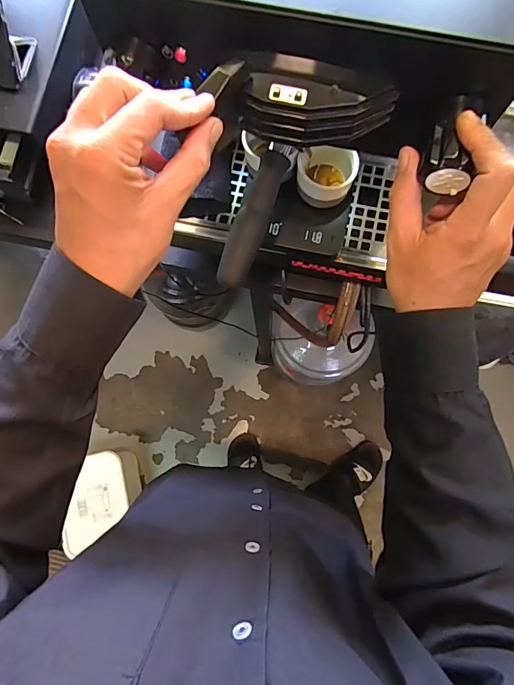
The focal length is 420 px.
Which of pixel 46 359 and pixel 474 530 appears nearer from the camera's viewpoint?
pixel 46 359

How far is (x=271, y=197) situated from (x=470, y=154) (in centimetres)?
18.5

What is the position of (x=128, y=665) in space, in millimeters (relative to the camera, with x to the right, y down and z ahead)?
(-63, 159, 206)

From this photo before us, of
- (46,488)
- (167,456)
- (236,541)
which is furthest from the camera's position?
(167,456)

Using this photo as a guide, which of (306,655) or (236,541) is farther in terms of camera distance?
(236,541)

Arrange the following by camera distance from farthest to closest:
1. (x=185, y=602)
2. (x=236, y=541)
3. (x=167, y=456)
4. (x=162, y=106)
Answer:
(x=167, y=456) > (x=236, y=541) > (x=185, y=602) > (x=162, y=106)

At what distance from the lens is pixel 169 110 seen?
24.1 centimetres

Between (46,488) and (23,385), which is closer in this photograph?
(23,385)

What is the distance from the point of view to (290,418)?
150.1cm

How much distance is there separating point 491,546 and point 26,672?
11.90 inches

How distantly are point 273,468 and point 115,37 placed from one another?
137.0 centimetres

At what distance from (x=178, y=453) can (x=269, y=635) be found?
1.319 m

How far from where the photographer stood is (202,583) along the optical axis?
0.947 feet

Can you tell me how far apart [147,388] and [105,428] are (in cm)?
20.3

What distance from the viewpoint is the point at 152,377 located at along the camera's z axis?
5.158 ft

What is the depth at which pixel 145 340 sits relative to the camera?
1.563 m

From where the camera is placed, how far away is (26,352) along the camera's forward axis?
268mm

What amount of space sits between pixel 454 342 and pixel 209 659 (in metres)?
0.268

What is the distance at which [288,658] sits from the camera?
0.764ft

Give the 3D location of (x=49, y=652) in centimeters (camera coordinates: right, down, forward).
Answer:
(-9.8, 14.6, 19.7)

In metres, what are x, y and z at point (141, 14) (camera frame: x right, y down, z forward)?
(-0.082, -0.234, 0.298)

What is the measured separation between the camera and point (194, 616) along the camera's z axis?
25.4cm

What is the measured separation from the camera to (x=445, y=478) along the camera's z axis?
31.9 cm
